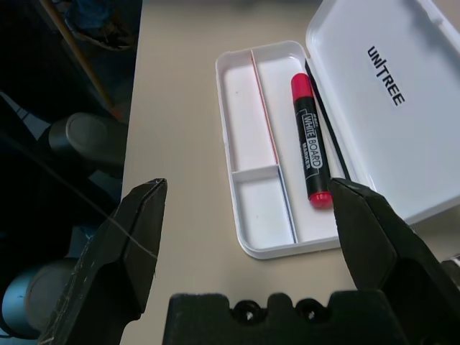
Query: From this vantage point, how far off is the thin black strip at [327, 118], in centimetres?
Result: 23.3 centimetres
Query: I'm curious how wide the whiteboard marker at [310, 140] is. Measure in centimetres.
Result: 1.6 centimetres
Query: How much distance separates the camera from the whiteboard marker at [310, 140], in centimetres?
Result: 21.4 centimetres
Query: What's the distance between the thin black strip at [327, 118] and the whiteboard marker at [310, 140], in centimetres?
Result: 3.4 centimetres
